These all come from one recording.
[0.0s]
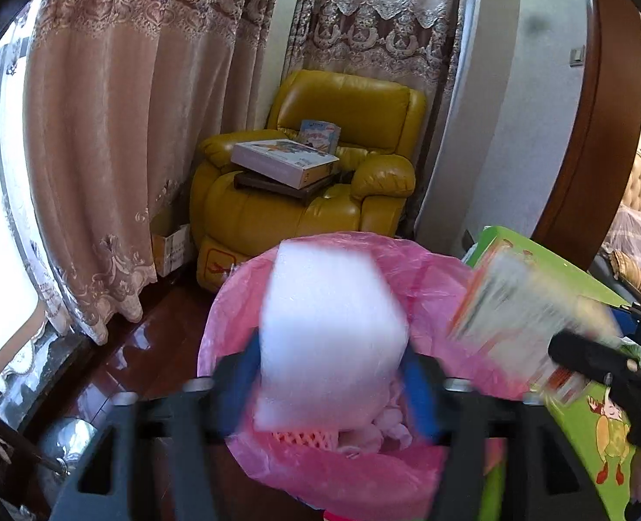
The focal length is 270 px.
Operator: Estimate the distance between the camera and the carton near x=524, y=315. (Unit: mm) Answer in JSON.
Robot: {"answer_mm": 107}
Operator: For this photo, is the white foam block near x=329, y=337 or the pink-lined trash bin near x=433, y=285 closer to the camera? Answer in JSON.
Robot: {"answer": "white foam block"}
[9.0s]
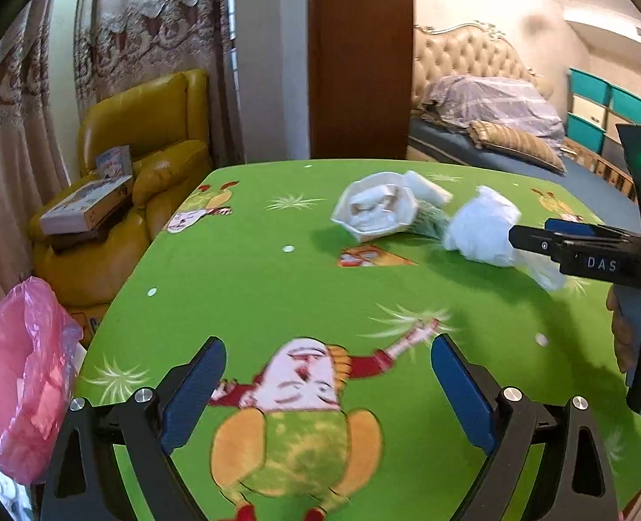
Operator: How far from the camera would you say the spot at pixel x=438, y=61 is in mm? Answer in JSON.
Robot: {"answer_mm": 1405}
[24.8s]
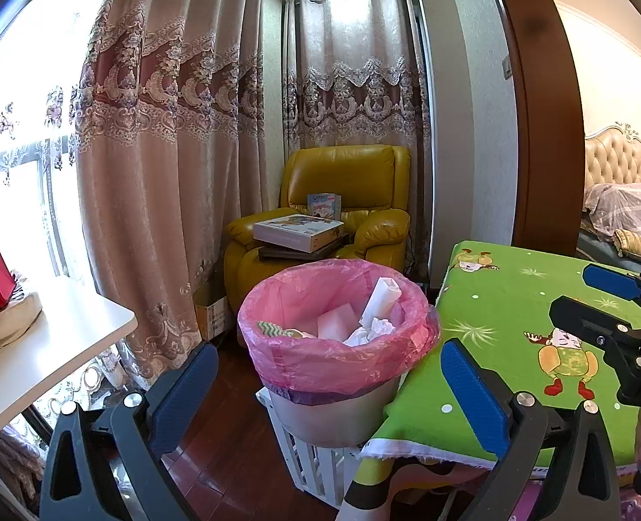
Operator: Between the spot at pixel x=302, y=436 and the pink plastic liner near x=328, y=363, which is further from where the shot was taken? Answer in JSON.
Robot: {"answer": "spot at pixel x=302, y=436"}
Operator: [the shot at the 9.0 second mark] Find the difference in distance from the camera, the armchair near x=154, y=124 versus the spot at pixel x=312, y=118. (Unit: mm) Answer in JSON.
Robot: {"answer_mm": 433}
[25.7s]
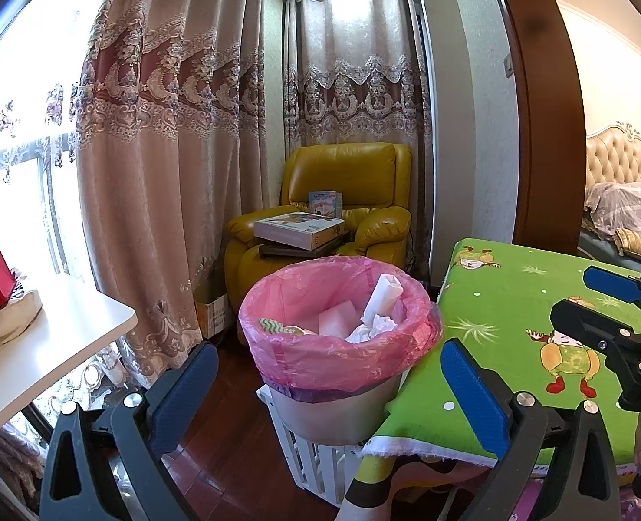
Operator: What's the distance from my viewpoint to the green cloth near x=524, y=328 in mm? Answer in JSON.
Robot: {"answer_mm": 283}
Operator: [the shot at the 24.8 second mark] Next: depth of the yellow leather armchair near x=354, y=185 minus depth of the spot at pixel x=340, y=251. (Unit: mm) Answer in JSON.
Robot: {"answer_mm": 294}
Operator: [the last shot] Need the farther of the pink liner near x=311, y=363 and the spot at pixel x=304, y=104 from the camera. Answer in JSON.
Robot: {"answer": "spot at pixel x=304, y=104"}
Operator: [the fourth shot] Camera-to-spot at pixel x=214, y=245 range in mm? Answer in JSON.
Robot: {"answer_mm": 1394}
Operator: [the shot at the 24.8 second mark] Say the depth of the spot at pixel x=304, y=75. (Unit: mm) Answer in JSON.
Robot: {"answer_mm": 1711}
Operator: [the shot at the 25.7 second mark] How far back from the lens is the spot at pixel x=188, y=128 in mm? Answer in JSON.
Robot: {"answer_mm": 1057}
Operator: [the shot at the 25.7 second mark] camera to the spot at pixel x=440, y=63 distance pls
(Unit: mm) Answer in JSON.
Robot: {"answer_mm": 1201}
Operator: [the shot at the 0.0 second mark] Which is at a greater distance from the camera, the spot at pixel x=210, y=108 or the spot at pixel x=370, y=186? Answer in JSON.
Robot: {"answer": "spot at pixel x=210, y=108"}
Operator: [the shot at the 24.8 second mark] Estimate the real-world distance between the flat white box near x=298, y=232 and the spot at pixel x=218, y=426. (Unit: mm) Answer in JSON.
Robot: {"answer_mm": 889}
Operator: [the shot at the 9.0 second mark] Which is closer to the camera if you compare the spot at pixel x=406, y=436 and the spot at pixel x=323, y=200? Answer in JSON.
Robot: {"answer": "spot at pixel x=406, y=436"}
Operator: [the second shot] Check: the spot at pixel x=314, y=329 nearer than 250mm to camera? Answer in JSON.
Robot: {"answer": true}
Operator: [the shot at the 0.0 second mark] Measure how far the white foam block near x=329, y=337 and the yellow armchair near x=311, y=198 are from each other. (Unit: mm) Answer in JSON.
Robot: {"answer_mm": 885}
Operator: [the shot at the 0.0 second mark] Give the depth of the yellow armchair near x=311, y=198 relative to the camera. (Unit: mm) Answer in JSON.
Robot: {"answer_mm": 939}
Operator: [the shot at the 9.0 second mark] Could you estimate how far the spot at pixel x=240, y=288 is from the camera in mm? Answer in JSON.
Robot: {"answer_mm": 226}
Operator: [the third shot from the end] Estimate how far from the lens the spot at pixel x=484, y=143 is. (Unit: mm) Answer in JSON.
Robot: {"answer_mm": 1054}
